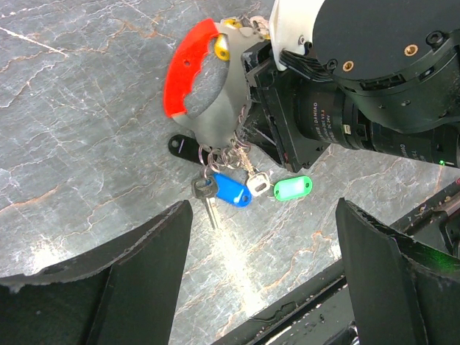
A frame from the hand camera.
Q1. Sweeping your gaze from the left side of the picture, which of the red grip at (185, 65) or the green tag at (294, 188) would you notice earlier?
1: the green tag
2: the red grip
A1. 2

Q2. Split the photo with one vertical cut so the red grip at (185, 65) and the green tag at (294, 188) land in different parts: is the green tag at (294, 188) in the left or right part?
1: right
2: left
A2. 1

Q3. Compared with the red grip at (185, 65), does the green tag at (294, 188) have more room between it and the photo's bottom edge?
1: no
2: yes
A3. 1

